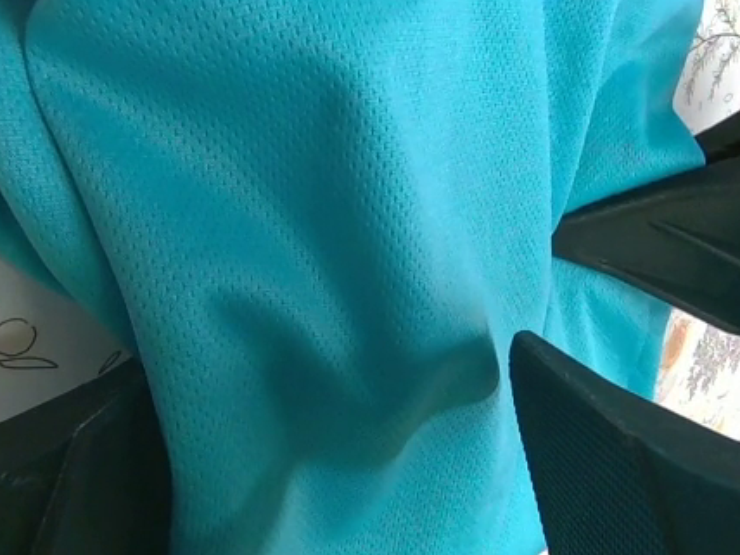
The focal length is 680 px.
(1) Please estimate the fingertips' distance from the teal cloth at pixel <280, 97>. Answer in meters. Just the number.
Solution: 0.066
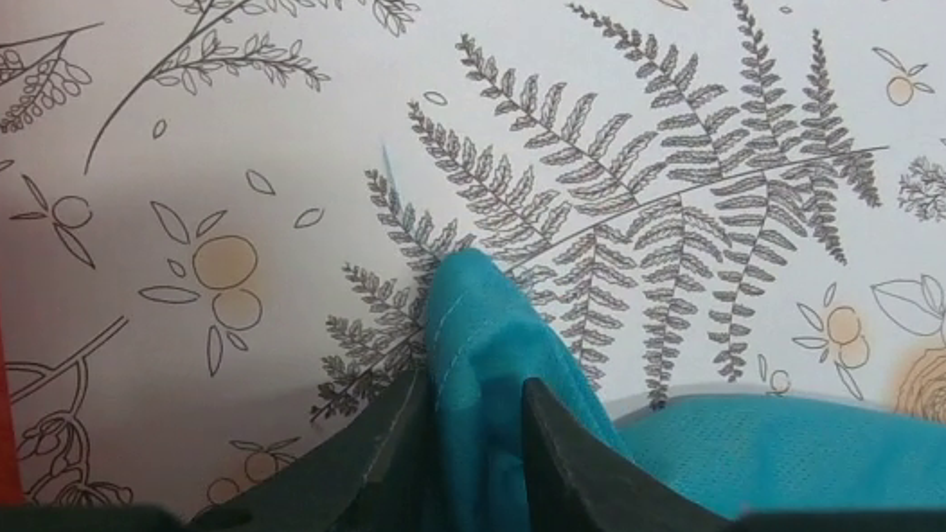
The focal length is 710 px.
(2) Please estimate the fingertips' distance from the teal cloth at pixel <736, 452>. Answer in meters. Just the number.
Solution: 0.070
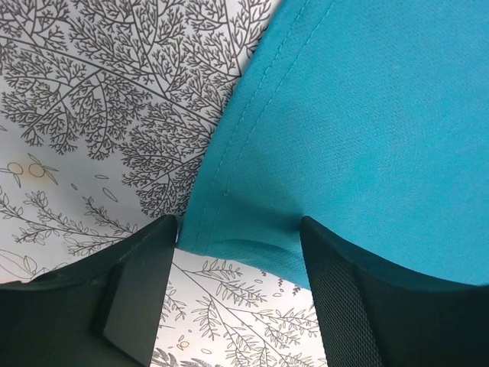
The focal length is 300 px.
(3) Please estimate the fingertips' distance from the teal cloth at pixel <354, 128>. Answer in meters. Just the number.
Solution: 0.071
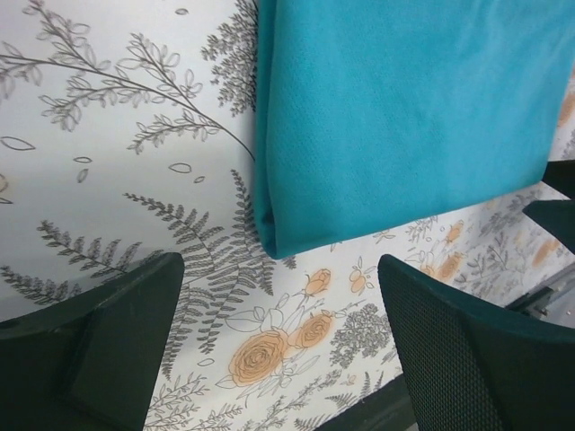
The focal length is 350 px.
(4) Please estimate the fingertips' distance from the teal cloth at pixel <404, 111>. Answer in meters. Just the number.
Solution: 0.094
